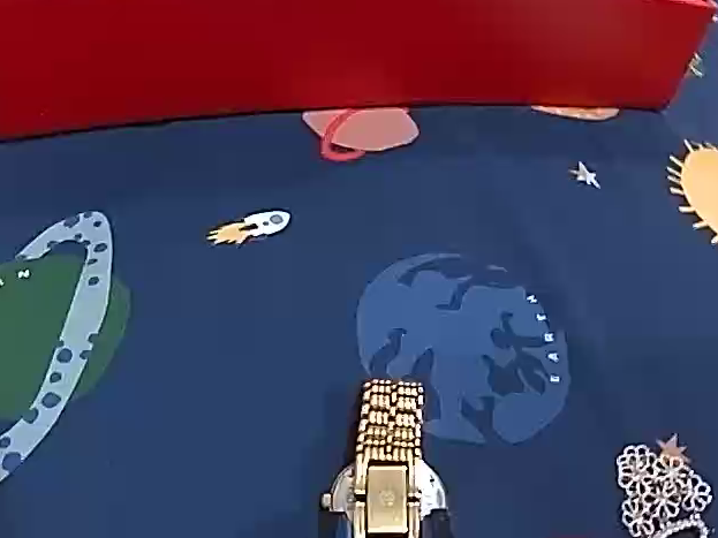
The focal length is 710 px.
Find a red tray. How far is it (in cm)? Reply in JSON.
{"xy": [541, 1], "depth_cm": 19.4}
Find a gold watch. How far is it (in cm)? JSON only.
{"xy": [386, 491], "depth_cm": 12.5}
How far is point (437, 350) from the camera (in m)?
0.160
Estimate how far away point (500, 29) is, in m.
0.199
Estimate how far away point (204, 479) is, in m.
0.131
